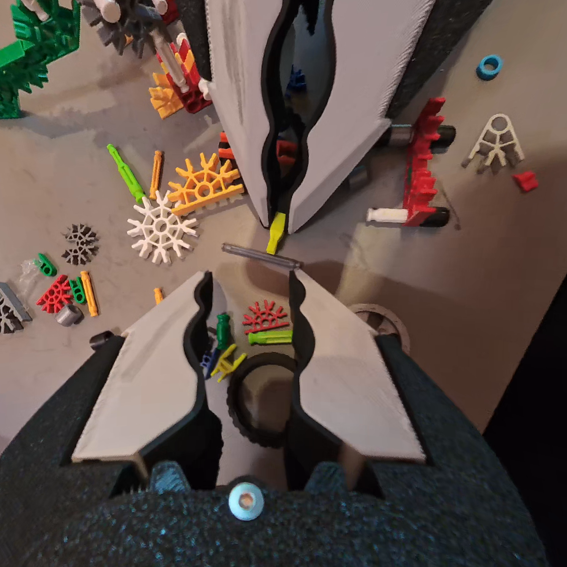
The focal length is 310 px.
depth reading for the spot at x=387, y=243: 0.156 m.
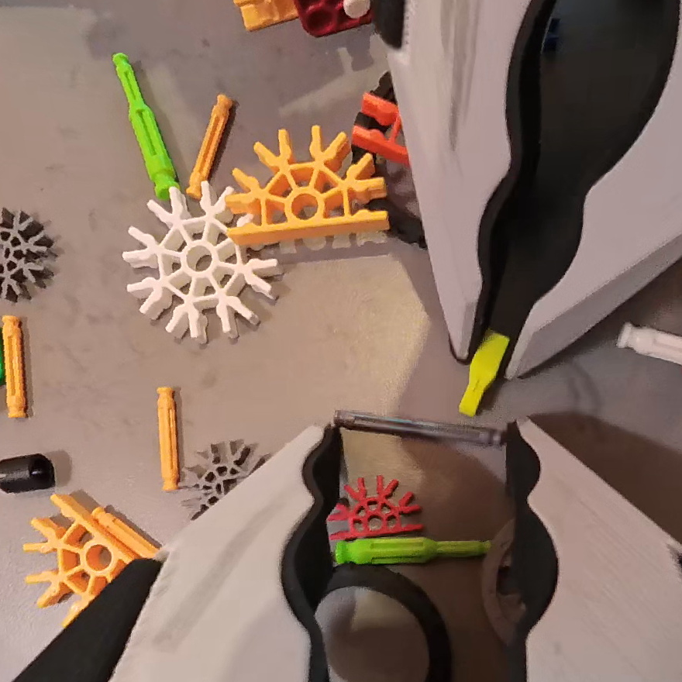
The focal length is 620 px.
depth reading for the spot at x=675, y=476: 0.138 m.
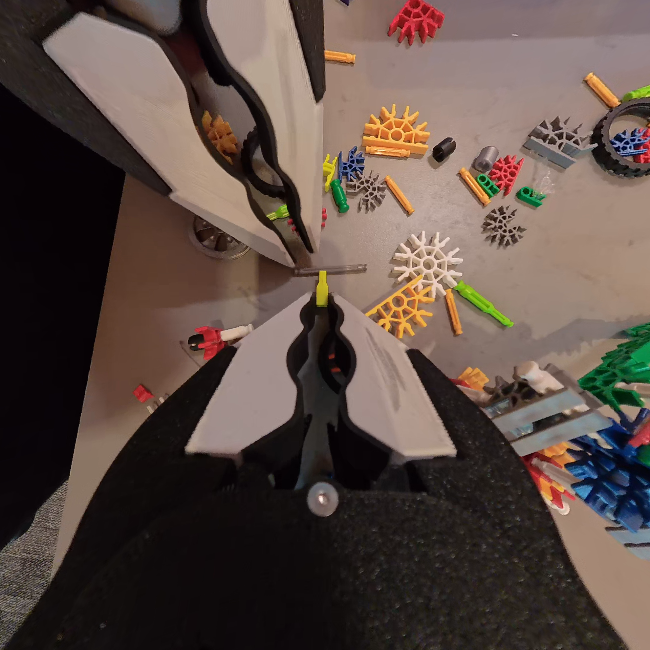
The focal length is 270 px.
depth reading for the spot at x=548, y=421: 0.087 m.
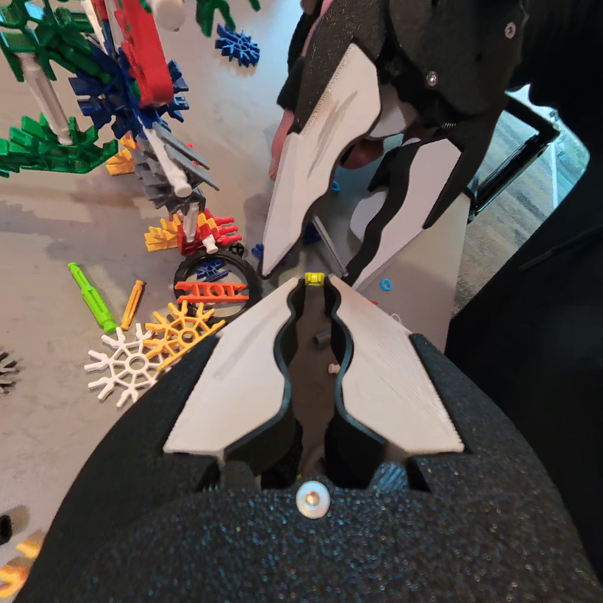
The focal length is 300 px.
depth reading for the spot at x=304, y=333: 0.186 m.
